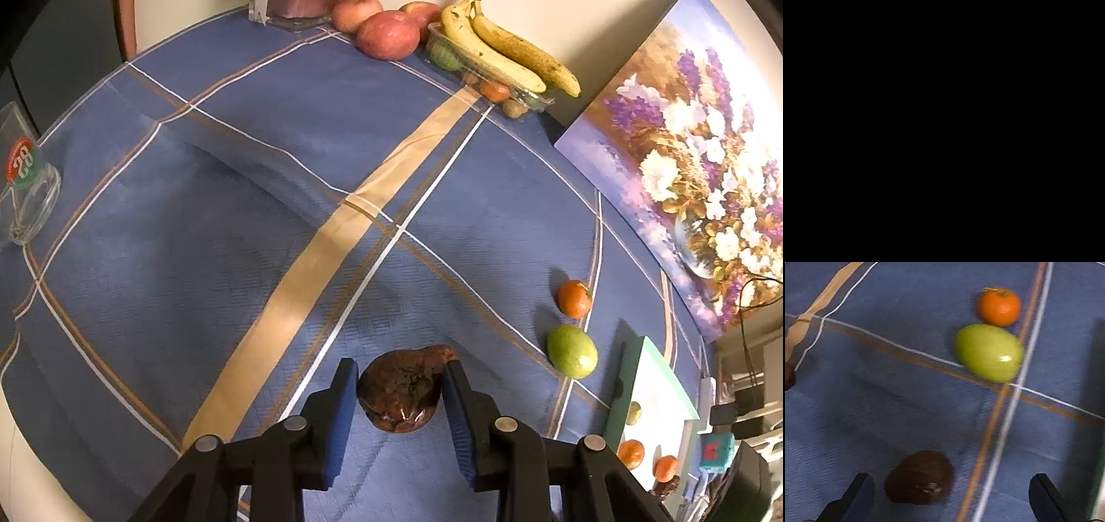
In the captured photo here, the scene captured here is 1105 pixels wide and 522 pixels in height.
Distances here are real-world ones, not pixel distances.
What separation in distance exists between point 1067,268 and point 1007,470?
0.239 meters

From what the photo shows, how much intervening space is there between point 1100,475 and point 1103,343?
127 millimetres

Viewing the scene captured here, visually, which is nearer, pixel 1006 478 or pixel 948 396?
pixel 1006 478

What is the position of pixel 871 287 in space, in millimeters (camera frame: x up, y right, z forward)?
(117, -81, 250)

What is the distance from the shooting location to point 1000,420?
16.9 centimetres

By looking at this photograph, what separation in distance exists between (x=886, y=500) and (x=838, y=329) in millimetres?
170

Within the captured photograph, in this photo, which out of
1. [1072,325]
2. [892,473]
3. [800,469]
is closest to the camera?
[892,473]

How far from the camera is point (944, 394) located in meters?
0.183

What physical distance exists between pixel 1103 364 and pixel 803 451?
262 mm

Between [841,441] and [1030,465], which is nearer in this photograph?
[1030,465]

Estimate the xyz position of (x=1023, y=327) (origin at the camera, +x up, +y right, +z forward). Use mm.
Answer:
(58, 69, 204)

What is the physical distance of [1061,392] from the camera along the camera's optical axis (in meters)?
0.174

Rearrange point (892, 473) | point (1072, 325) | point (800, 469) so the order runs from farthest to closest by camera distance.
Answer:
point (1072, 325) > point (800, 469) > point (892, 473)

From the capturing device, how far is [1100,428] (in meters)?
0.158

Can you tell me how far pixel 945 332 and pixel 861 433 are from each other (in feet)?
0.355

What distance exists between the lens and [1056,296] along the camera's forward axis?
8.57 inches

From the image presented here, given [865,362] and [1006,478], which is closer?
[1006,478]

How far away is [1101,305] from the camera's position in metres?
0.209

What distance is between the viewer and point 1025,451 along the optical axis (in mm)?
157

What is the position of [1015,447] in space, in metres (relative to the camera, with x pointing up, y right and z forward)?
(-0.037, 0.048, 0.160)

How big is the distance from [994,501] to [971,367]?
0.092 metres

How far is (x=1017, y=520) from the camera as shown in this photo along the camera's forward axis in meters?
0.137

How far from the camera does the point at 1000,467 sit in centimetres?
15.5
